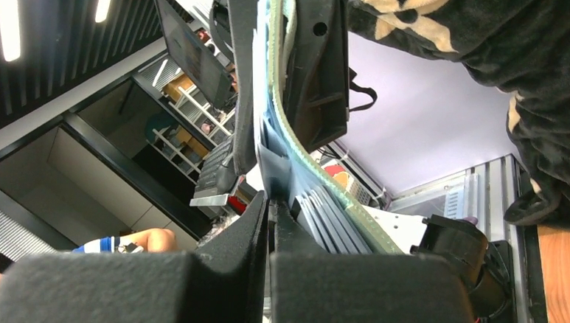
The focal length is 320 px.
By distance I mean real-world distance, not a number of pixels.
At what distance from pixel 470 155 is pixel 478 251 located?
337 mm

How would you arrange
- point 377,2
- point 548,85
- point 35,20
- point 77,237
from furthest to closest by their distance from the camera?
point 77,237 → point 35,20 → point 377,2 → point 548,85

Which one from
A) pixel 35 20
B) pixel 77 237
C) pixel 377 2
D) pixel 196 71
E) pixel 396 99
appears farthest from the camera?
pixel 77 237

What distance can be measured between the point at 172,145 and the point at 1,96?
1923 mm

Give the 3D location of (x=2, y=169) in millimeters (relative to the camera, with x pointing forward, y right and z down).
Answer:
(3518, -3173, 95)

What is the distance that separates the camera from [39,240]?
3.307 metres

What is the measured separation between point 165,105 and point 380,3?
434.8 centimetres

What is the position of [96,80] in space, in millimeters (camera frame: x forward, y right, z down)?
(4002, -2413, -1042)

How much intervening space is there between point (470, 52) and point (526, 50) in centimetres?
7.5

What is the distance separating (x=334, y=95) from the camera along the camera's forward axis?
0.190m

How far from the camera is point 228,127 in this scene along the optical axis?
4.416m

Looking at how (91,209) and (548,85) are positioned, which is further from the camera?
(91,209)

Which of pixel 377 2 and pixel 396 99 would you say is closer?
pixel 377 2

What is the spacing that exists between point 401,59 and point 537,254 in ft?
1.247

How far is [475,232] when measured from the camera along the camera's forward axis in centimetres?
39.0

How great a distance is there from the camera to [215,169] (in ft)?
2.453

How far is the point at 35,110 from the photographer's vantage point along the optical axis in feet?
11.680

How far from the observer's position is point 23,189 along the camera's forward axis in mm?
4056

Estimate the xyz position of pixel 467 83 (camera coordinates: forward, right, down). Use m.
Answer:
(0.567, 0.328, -0.140)

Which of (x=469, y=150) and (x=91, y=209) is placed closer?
(x=469, y=150)

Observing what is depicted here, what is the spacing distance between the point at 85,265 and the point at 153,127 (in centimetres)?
485.4

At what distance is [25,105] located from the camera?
342.2 cm

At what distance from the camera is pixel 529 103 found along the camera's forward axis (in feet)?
1.211
